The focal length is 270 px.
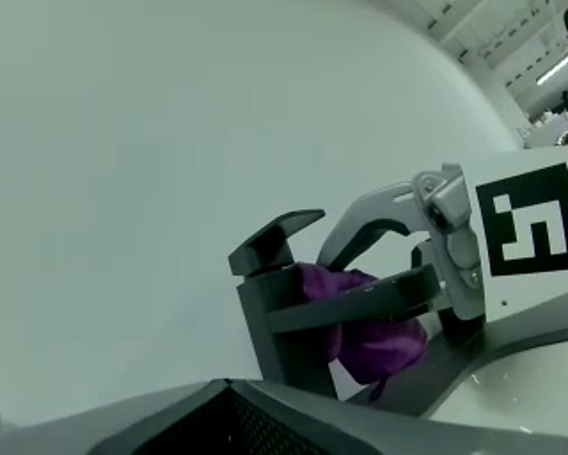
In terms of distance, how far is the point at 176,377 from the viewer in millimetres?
200

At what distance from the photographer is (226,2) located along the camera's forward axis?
0.510 meters

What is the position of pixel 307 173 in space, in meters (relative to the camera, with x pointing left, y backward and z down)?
(-0.035, -0.382, -0.077)

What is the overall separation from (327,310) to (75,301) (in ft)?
0.666

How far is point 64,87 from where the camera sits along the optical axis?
0.808 ft

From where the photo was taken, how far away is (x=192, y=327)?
22.4 cm

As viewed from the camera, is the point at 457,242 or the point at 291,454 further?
the point at 457,242

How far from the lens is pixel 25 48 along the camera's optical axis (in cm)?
23.5

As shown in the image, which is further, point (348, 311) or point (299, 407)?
point (348, 311)

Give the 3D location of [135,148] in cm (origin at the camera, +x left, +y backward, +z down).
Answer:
(16.1, -26.4, -9.2)

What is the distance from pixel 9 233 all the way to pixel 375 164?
1.734 ft

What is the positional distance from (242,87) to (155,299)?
1.107ft

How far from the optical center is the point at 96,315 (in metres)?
0.183

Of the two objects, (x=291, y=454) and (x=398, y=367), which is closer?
(x=291, y=454)

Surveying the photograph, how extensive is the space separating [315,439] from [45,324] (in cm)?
22.7

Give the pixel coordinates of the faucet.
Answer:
(283, 308)

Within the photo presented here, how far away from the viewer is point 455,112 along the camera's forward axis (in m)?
0.998

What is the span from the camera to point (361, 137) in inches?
19.42

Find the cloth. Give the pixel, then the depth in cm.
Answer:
[370, 333], 19.7 cm
